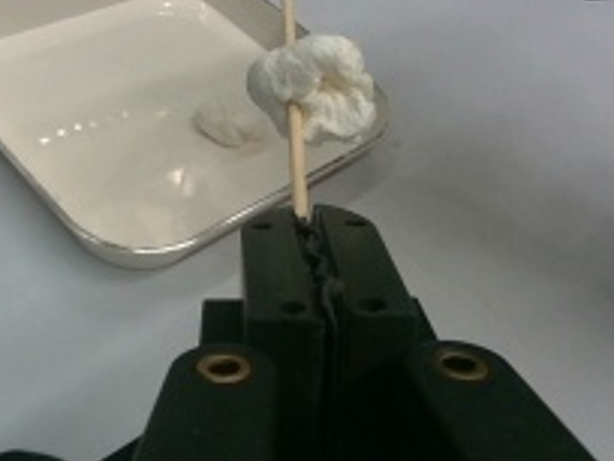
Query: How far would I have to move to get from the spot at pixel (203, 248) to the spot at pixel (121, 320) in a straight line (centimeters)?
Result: ~4.0 cm
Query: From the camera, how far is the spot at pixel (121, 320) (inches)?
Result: The spot at pixel (121, 320) sits about 8.0 in away.
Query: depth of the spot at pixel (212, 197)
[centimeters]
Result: Around 24.6 cm.
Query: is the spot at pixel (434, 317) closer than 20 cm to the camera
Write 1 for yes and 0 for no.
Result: 0
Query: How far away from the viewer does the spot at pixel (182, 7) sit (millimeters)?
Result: Roughly 321 mm.
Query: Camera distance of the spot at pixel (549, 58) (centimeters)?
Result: Roughly 38.1 cm.
